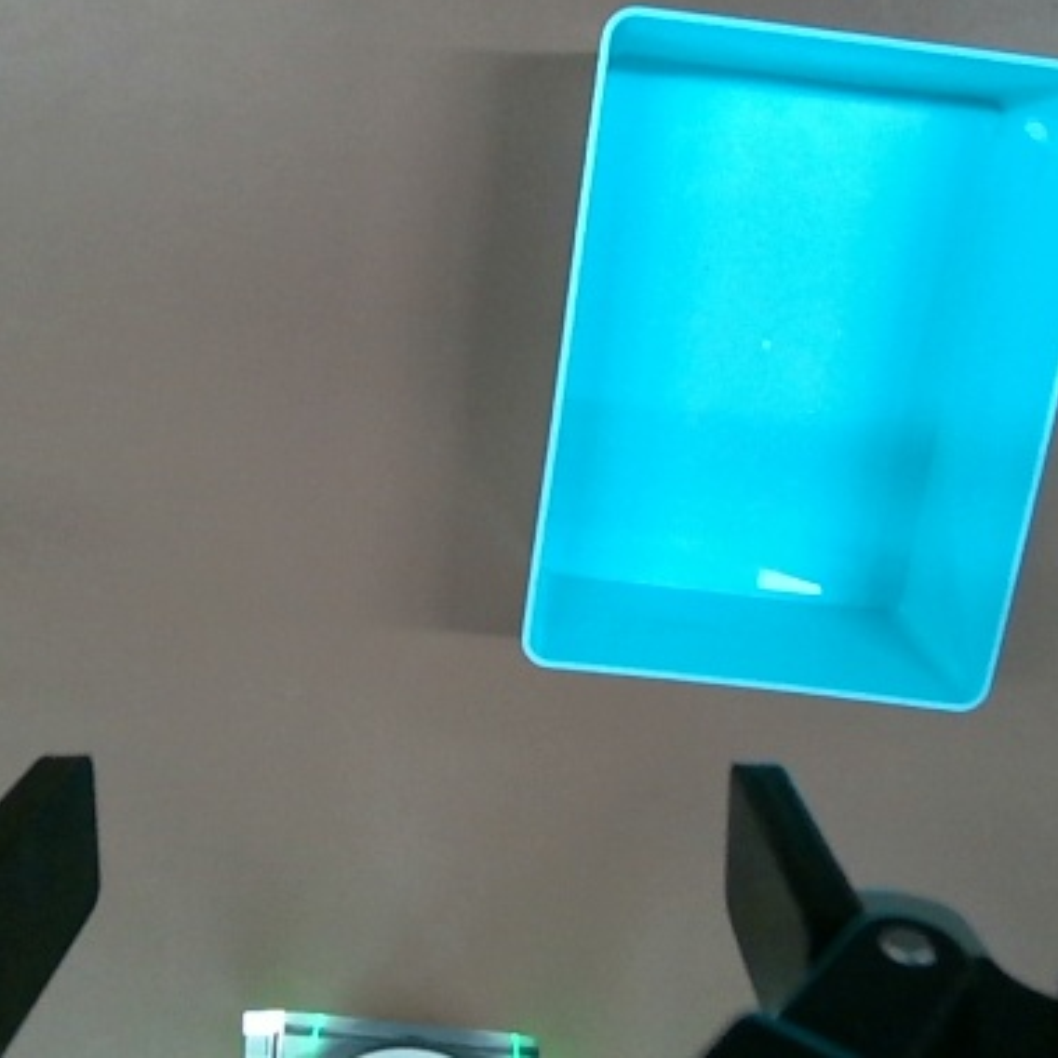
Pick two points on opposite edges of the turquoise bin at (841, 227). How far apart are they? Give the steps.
Physical size ≈ 25.0 cm
Opposite edges: (565, 331), (1055, 396)
Size in the image = √((1055 - 565)² + (396 - 331)²) = 494 px
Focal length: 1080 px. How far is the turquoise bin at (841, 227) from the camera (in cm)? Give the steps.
Depth = focal length · physical size / size in the image = 1080 · 25.0 / 494 = 54.7 cm
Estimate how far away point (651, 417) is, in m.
0.62
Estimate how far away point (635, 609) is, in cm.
61.0
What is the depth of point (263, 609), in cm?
65.1
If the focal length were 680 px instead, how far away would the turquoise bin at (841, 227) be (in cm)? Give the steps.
Depth = focal length · physical size / size in the image = 680 · 25.0 / 494 = 34.4 cm
